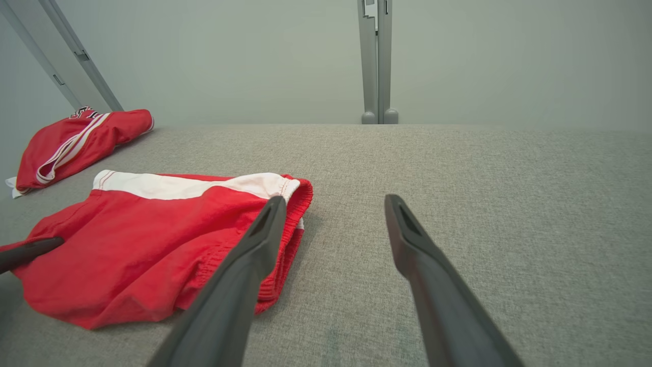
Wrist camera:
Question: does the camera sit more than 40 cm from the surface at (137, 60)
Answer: Yes.

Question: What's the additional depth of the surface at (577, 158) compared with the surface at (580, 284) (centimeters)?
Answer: I'd say 9.6 cm.

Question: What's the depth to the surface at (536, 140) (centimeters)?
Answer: I'd estimate 29.3 cm.

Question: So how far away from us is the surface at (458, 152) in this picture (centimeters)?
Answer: Estimated at 28.9 cm.

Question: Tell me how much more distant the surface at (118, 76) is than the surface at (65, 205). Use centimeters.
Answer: The surface at (118, 76) is 47.2 cm farther back.

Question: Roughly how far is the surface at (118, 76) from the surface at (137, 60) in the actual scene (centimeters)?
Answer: It comes to 12.2 cm.

